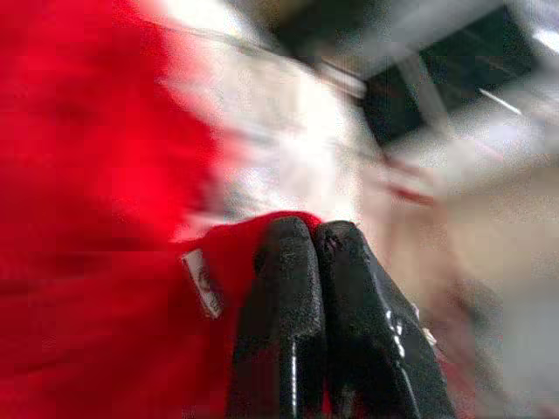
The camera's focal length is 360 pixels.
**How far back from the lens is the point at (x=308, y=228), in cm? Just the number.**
9.6

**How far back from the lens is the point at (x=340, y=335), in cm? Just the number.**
6.0

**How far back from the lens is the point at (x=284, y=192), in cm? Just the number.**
40.1

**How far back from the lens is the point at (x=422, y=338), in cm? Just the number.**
5.9

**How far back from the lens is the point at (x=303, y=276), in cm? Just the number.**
6.6

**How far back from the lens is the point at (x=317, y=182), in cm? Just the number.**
43.4

